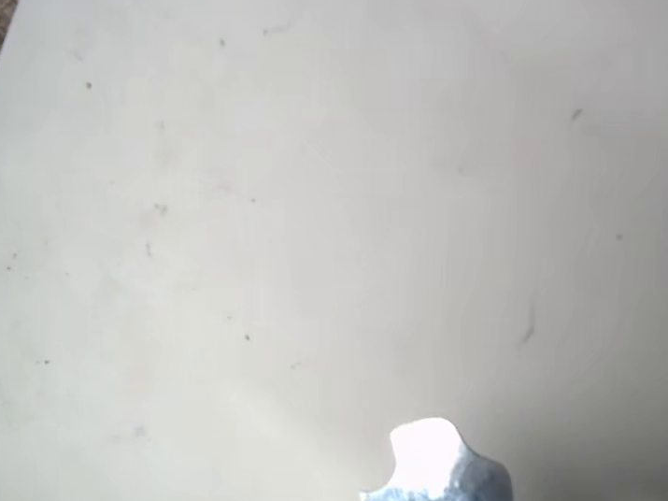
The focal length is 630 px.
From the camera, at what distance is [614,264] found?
11.7cm

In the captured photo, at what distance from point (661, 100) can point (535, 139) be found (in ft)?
0.07

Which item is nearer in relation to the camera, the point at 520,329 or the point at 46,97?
the point at 520,329

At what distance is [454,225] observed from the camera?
12.6cm

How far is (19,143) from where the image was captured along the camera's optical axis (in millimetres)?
168

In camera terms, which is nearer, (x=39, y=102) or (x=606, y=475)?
(x=606, y=475)

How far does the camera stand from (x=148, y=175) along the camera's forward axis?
0.503 ft

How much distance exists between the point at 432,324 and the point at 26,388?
0.12m

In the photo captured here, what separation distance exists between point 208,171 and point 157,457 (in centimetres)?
6.8

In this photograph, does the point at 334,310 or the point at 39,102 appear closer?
the point at 334,310

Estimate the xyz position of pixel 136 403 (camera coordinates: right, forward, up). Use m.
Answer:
(-0.050, 0.158, -0.037)

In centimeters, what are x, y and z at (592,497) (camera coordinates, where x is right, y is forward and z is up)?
(5.2, 12.1, -4.6)

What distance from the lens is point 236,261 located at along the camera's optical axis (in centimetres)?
14.5

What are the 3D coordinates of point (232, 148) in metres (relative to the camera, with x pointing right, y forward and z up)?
(-0.023, 0.144, 0.021)

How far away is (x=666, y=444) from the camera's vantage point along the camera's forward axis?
0.380 feet

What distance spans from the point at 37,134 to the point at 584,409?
5.67 inches

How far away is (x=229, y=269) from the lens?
146 millimetres

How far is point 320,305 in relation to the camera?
0.14m

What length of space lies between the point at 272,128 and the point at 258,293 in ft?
0.11

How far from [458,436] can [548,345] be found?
0.03m

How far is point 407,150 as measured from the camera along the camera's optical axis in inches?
5.10
